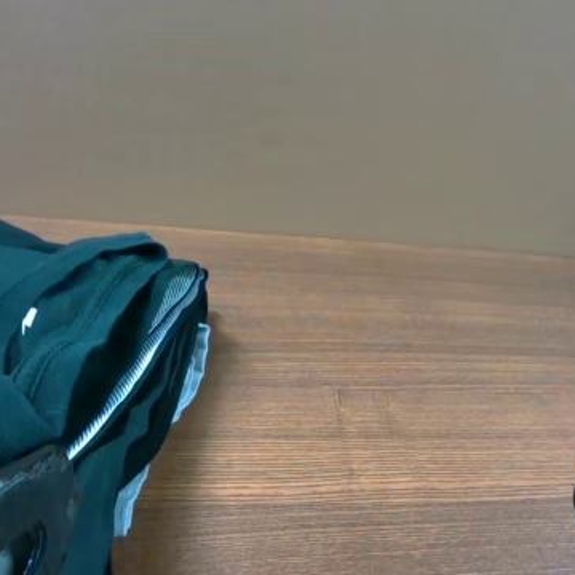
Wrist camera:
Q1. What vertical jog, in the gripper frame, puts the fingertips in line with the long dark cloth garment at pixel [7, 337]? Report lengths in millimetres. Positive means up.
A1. -63

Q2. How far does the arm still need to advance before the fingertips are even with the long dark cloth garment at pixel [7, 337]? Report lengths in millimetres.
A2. 149

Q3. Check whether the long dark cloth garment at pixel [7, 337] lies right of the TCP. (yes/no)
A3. no

